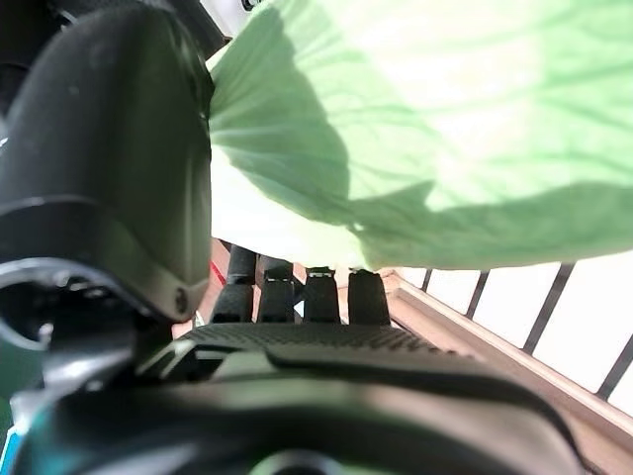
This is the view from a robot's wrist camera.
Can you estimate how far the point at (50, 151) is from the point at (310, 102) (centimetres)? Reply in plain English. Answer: Estimated: 6.9 centimetres.
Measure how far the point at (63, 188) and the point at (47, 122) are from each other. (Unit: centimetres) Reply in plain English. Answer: Roughly 1.4 centimetres.
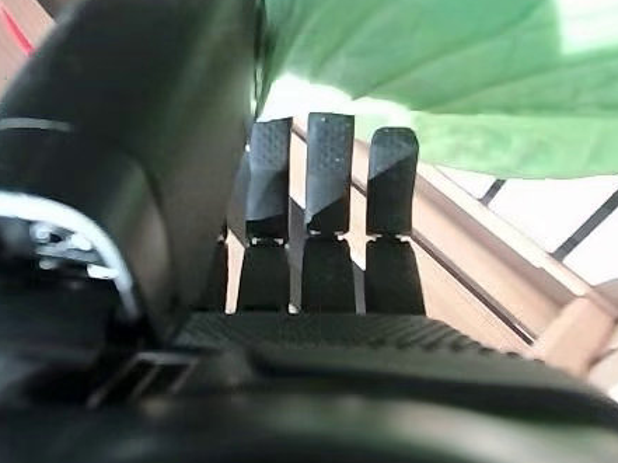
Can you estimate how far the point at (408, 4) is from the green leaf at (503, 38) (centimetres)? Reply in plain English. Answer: Estimated: 3.2 centimetres.
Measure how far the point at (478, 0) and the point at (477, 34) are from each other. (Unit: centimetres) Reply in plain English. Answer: Roughly 1.0 centimetres.
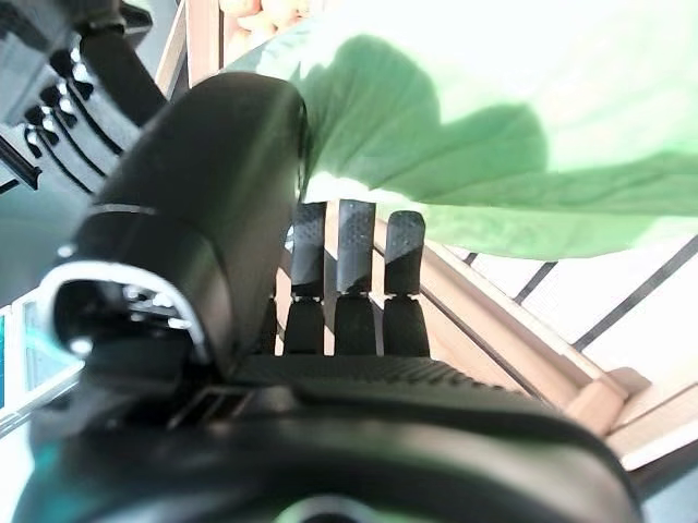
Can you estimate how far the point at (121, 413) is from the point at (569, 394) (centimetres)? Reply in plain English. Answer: Estimated: 39.1 centimetres.
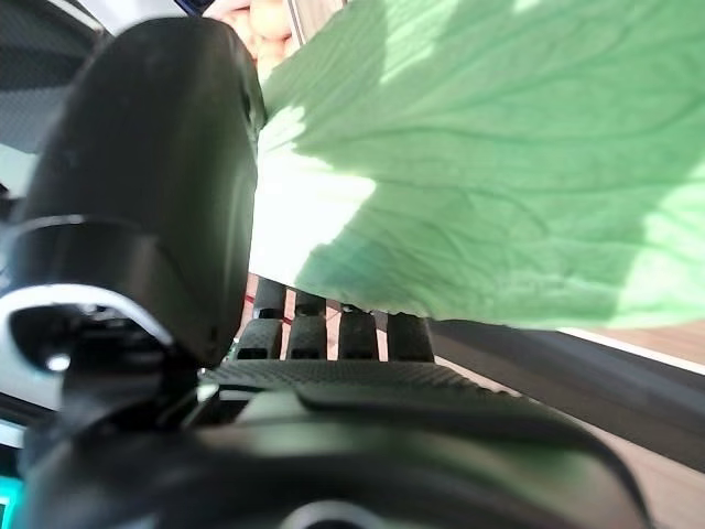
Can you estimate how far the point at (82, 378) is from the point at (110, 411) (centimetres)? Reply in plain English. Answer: Estimated: 0.7 centimetres.
